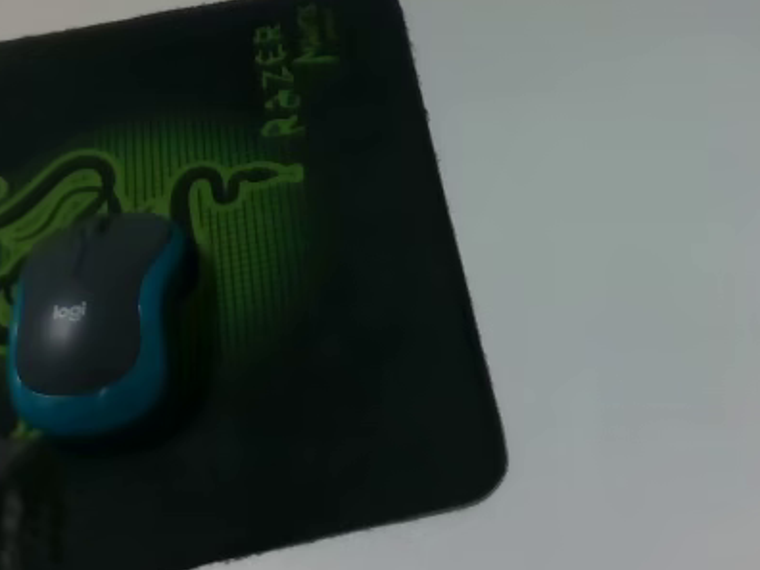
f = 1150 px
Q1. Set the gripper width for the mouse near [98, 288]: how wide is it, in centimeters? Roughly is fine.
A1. approximately 5 cm

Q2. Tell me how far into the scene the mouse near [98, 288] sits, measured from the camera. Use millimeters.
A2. approximately 402 mm

